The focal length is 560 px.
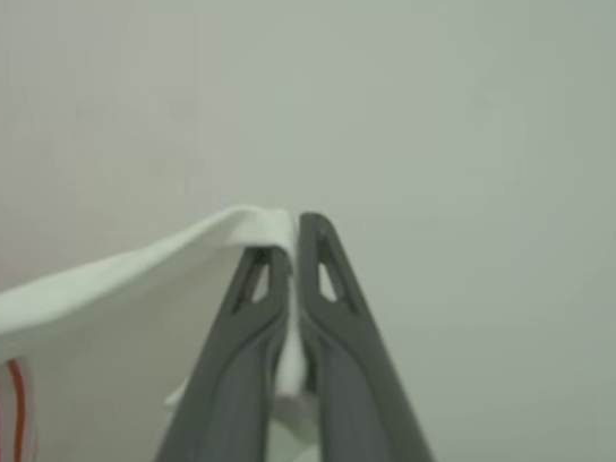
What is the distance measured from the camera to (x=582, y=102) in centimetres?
25.3

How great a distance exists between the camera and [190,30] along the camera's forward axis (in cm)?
26.3

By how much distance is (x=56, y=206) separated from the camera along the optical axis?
30.3 cm

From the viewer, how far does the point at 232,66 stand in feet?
0.873

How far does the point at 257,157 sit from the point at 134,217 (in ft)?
0.248

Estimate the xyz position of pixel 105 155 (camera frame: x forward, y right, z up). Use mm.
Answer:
(286, -107, 40)

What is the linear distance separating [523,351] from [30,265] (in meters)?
0.276

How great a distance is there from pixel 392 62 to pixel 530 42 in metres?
0.063

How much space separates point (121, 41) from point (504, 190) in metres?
0.203

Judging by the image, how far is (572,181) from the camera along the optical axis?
0.264 meters

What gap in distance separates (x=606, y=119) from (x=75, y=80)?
0.260 metres

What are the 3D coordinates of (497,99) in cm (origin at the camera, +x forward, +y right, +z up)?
(25.7, 8.9, 6.2)

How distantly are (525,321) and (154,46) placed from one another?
0.233 meters

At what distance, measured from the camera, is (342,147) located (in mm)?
271

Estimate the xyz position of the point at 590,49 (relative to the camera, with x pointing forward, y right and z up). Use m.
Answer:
(0.248, 0.128, 0.083)

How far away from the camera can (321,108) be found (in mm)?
267

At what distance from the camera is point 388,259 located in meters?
0.284

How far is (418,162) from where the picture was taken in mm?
269
